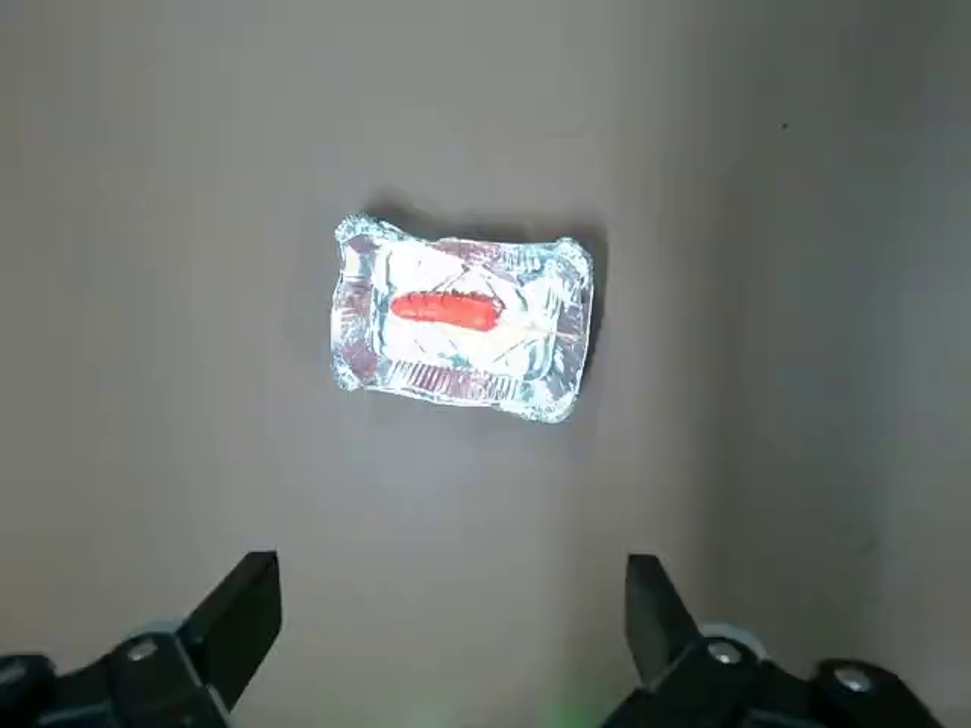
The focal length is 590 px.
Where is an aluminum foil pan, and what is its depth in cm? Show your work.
Location: (357, 252)
Edges: (333, 304), (592, 334)
Apparent span = √((592 - 333)² + (334 - 304)²) = 261 px
Real span ≈ 23.3 cm
Depth = focal length × real span / apparent span = 590 × 23.3 / 261 = 52.7 cm
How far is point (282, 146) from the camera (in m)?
0.543
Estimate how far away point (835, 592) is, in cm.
56.4
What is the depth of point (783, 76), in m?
0.480
